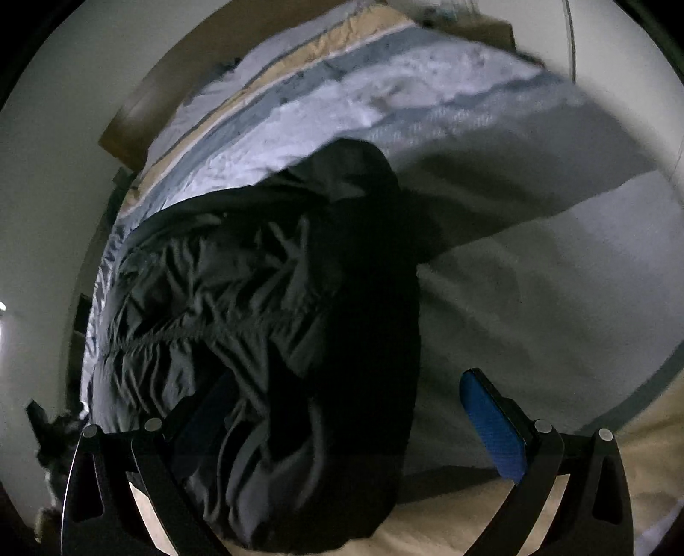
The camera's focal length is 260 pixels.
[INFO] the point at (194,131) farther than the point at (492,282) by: 70cm.
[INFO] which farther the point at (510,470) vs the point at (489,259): The point at (489,259).
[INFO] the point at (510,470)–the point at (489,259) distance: 18cm.
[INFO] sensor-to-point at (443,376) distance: 18cm.
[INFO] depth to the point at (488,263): 20cm.
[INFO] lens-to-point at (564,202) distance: 18cm.
